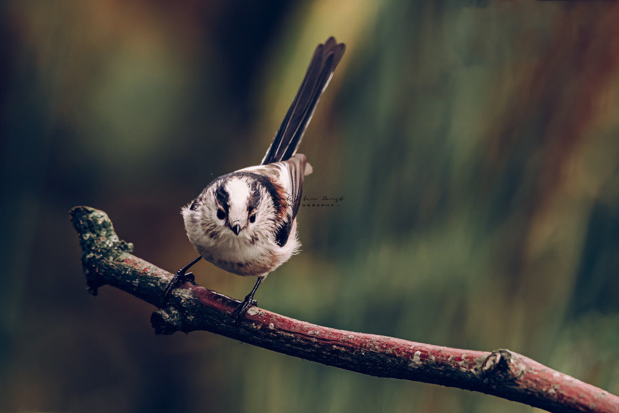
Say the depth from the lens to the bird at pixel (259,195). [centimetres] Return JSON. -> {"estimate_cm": 22.4}
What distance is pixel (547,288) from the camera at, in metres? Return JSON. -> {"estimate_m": 0.244}
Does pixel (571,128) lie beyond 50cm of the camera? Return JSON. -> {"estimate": false}
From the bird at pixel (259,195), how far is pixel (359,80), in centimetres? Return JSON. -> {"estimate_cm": 7.6}
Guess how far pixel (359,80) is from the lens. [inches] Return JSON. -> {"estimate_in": 10.1}
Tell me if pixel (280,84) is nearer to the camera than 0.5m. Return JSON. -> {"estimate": true}
